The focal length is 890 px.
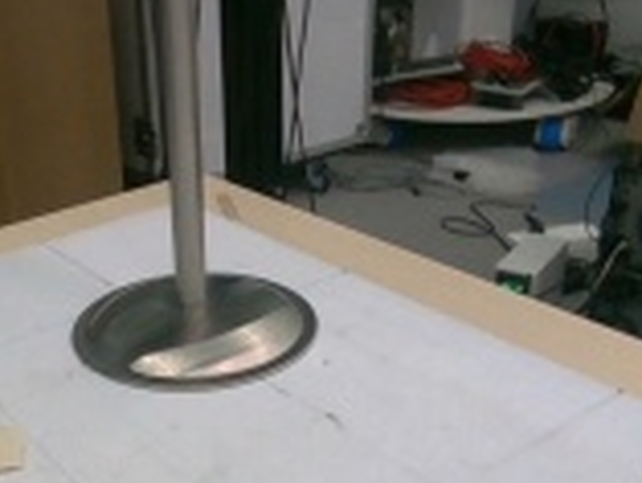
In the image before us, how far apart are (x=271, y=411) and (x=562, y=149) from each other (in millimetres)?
2868

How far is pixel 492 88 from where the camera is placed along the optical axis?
3.246 m

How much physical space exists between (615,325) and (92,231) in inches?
54.72

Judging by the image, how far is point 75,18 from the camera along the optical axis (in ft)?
6.981

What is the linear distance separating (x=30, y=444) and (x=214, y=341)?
13.1 centimetres

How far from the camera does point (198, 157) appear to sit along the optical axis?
0.495 metres

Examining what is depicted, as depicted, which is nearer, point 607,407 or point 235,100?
point 607,407

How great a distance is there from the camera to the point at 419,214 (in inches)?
103.38

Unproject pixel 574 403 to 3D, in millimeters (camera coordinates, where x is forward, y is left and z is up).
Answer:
(469, -123, -82)

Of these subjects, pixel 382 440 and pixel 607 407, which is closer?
pixel 382 440

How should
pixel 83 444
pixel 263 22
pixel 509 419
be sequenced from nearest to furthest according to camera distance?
pixel 83 444
pixel 509 419
pixel 263 22

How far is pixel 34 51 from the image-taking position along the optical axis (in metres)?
2.084

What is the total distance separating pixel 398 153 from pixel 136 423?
2784 mm

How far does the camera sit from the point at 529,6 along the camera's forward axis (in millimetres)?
3717

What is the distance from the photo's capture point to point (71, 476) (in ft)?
1.300

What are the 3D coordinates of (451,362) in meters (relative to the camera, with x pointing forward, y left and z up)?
(0.504, -0.069, -0.067)

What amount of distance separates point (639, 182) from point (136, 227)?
1297 millimetres

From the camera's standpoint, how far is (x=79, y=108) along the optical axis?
2200 mm

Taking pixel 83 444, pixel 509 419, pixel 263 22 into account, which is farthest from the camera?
pixel 263 22

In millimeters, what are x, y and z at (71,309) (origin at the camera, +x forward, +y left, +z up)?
(560, 162, -43)

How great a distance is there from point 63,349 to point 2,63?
1715mm

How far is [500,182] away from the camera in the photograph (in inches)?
113.57
